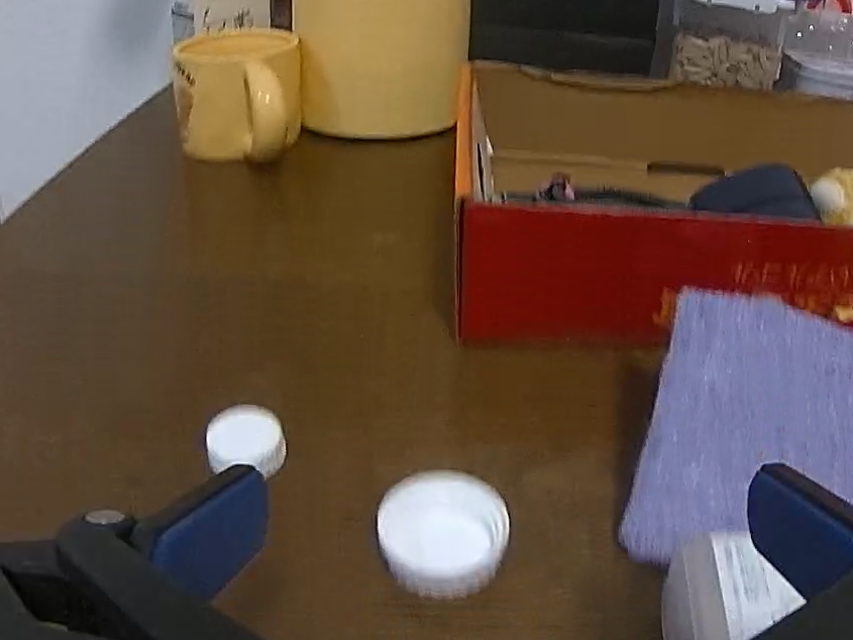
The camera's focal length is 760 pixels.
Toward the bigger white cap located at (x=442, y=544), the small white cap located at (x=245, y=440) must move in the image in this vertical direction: down.
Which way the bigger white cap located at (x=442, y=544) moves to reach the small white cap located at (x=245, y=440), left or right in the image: left.
